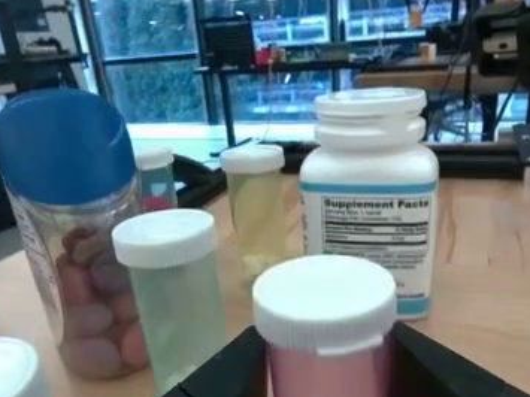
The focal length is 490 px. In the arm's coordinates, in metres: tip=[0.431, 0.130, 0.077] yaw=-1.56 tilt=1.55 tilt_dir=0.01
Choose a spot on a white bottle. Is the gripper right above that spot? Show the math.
White bottle: pixel (371, 197)
Where the gripper would land: (322, 345)
Offset right in the image ≈ 0.023 m
Offset up in the image ≈ 0.069 m
Image right, in the arm's axes = (cos(yaw), sin(yaw)) = (cos(-1.56), sin(-1.56)) = (0.011, -1.000)
Image up, in the arm's axes = (-sin(yaw), cos(yaw)) = (1.000, 0.011)
Move = offset right × image right + offset up × image up = 0.023 × (0.011, -1.000) + 0.069 × (1.000, 0.011) = (0.069, -0.022) m
New position = tip + move = (0.431, 0.130) + (0.069, -0.022) = (0.500, 0.108) m
Distance to move = √(0.069² + (-0.022)²) = 0.072 m
Lined up (within 0.02 m)? 0.072 ≥ 0.02, so no
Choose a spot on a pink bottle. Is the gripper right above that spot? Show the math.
Pink bottle: pixel (321, 391)
Where the gripper would land: (322, 345)
Offset right in the image ≈ -0.002 m
Offset up in the image ≈ -0.022 m
Image right, in the arm's axes = (cos(yaw), sin(yaw)) = (cos(-1.56), sin(-1.56)) = (0.011, -1.000)
Image up, in the arm's axes = (-sin(yaw), cos(yaw)) = (1.000, 0.011)
Move = offset right × image right + offset up × image up = -0.002 × (0.011, -1.000) + (-0.022) × (1.000, 0.011) = (-0.022, 0.002) m
New position = tip + move = (0.431, 0.130) + (-0.022, 0.002) = (0.409, 0.132) m
Distance to move = √((-0.022)² + 0.002²) = 0.022 m
Lined up (within 0.02 m)? 0.022 ≥ 0.02, so no
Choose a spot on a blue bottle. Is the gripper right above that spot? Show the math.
Blue bottle: pixel (64, 212)
Where the gripper would land: (322, 345)
Offset right in the image ≈ -0.070 m
Offset up in the image ≈ 0.038 m
Image right, in the arm's axes = (cos(yaw), sin(yaw)) = (cos(-1.56), sin(-1.56)) = (0.011, -1.000)
Image up, in the arm's axes = (-sin(yaw), cos(yaw)) = (1.000, 0.011)
Move = offset right × image right + offset up × image up = -0.070 × (0.011, -1.000) + 0.038 × (1.000, 0.011) = (0.037, 0.070) m
New position = tip + move = (0.431, 0.130) + (0.037, 0.070) = (0.468, 0.200) m
Distance to move = √(0.037² + 0.070²) = 0.079 m
Lined up (within 0.02 m)? 0.079 ≥ 0.02, so no
